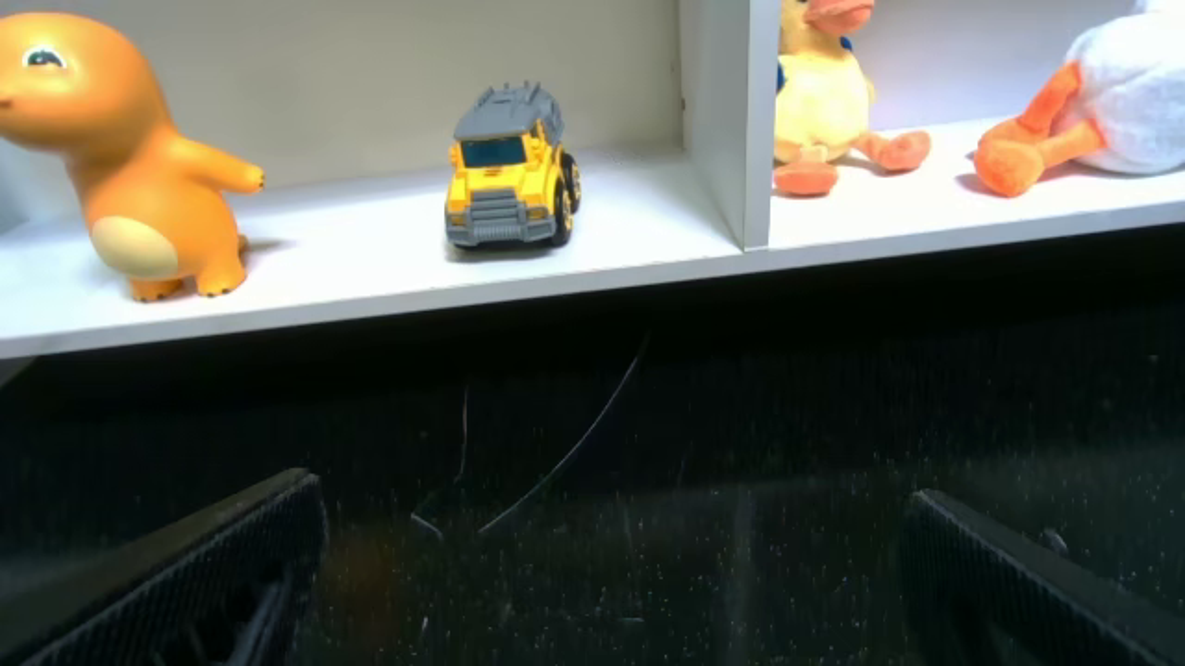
A puck slides from the yellow duck seen at x=824, y=98 horizontally toward the left border of the image. Will it go over the image's central vertical line?
yes
Suppose the yellow duck seen at x=824, y=98 leans over sideways onto the yellow truck seen at x=515, y=174. Which side of the yellow duck seen at x=824, y=98 should be propped, left or right, camera's view?
left
